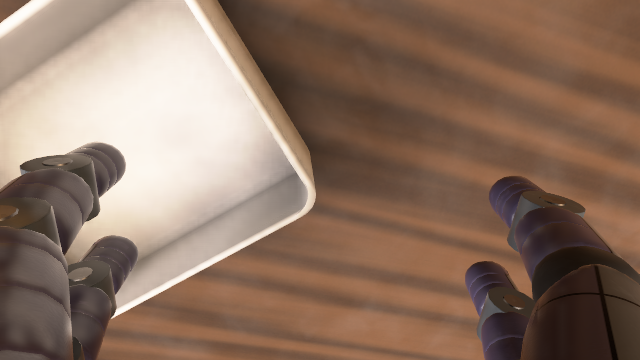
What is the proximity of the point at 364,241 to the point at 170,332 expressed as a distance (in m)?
0.171

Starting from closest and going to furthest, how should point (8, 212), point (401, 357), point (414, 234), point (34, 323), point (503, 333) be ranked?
point (34, 323) < point (8, 212) < point (503, 333) < point (414, 234) < point (401, 357)

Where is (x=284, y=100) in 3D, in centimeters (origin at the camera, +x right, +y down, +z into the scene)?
(-2.1, -4.8, 20.1)

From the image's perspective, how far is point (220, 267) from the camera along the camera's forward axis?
24.6 cm

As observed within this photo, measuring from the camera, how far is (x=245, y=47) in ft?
0.590

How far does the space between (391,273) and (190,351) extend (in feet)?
0.582

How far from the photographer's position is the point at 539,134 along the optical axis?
0.733 feet

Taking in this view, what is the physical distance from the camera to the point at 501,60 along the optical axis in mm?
202

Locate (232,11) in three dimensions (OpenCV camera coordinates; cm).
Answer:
(-4.7, -9.1, 18.0)

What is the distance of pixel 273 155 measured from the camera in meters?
0.210

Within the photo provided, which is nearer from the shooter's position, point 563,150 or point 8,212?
point 8,212

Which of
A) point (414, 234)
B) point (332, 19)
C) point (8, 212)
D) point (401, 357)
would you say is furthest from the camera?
point (401, 357)

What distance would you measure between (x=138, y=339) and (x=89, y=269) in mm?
176

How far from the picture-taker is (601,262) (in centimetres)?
7.8

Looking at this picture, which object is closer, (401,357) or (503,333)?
(503,333)

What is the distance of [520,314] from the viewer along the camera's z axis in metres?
0.125

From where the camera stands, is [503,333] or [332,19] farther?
[332,19]

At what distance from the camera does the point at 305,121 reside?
0.681 ft

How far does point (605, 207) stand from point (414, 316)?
167 mm

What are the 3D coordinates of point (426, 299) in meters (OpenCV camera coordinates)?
(0.087, 0.098, 0.274)

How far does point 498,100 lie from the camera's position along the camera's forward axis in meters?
0.212

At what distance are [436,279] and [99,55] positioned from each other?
0.271 meters

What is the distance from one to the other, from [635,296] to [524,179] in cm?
8.2
